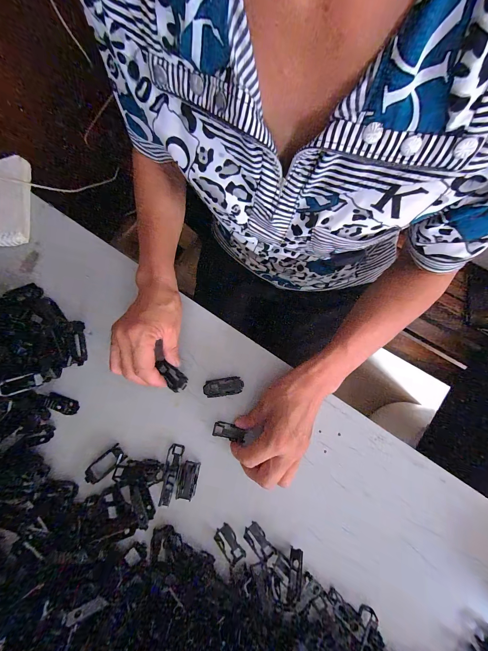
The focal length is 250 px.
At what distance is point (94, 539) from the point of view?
288 millimetres

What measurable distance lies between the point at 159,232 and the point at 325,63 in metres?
0.240

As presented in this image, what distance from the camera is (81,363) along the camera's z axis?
0.338 metres

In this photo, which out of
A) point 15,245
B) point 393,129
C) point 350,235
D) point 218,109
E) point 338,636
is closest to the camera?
point 393,129

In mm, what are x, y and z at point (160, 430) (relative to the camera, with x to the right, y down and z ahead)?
(-108, 136, 322)

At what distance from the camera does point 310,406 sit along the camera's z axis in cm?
27.0

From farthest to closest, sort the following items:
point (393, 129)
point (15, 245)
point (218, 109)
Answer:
1. point (15, 245)
2. point (218, 109)
3. point (393, 129)

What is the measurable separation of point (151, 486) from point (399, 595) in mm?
308

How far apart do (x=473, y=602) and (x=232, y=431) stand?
32.3 cm

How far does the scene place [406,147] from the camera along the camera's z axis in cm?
16.1

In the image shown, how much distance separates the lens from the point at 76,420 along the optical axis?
1.071 feet

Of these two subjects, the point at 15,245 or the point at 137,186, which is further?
the point at 15,245

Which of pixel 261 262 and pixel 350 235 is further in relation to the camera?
pixel 261 262

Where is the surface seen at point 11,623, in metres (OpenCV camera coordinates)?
(-0.239, 0.306, 0.256)

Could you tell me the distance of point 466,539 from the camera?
0.282 meters

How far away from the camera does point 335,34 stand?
5.41 inches

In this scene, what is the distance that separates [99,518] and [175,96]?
1.437ft

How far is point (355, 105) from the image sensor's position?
6.00 inches

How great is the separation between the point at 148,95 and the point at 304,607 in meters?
0.528

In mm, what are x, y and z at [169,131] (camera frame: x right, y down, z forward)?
(-68, -176, 227)

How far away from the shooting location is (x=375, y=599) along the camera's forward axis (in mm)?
281

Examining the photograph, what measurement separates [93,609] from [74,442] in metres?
0.170
